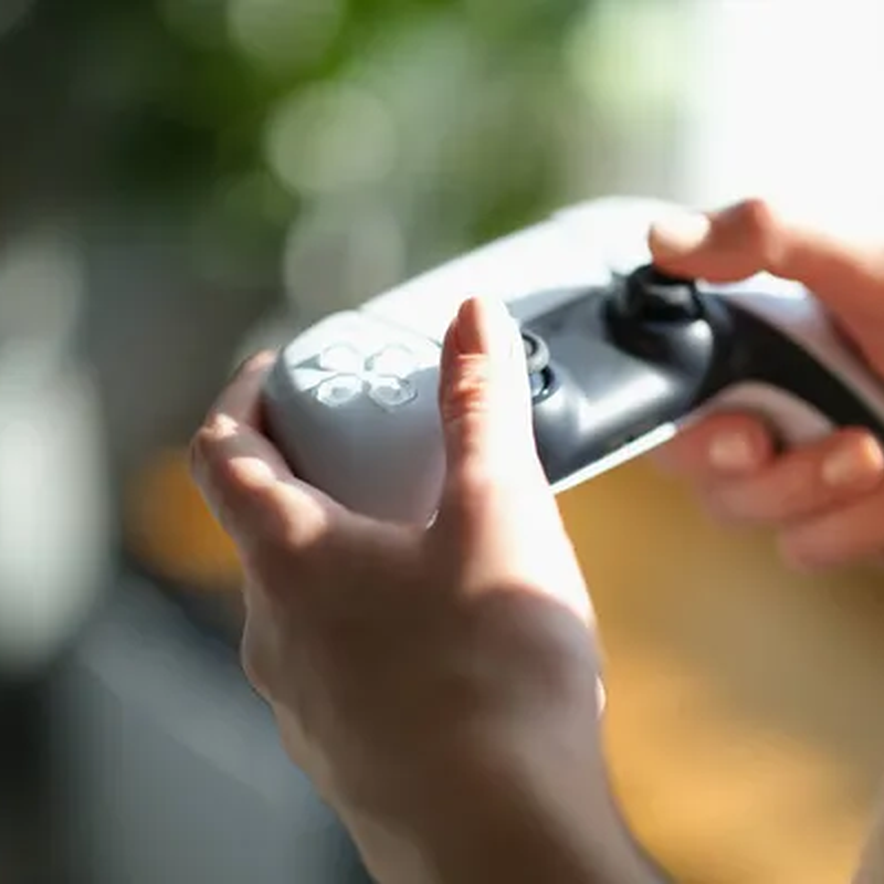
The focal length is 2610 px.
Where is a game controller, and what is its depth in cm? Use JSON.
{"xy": [575, 365], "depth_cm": 53.7}
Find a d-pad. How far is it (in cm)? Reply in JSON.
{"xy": [363, 376], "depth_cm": 52.2}
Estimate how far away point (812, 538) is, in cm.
60.7
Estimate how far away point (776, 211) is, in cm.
56.1
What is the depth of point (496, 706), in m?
0.445
